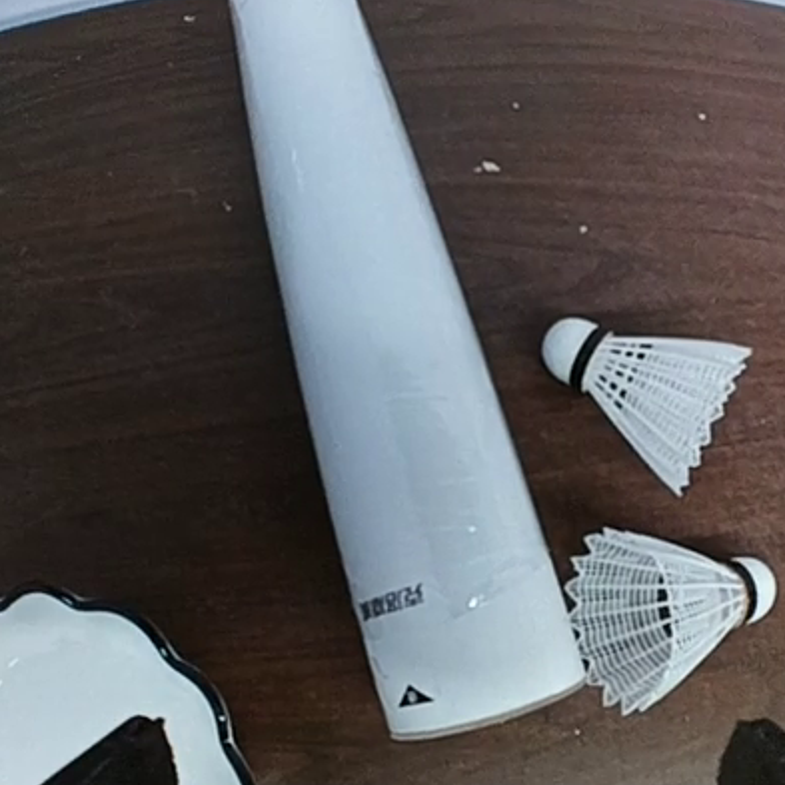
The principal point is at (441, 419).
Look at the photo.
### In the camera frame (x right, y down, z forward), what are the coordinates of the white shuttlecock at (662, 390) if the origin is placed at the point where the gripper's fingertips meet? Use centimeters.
(8.0, -6.4, 14.9)

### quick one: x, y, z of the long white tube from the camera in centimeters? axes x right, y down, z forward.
(0.3, 4.7, 18.9)

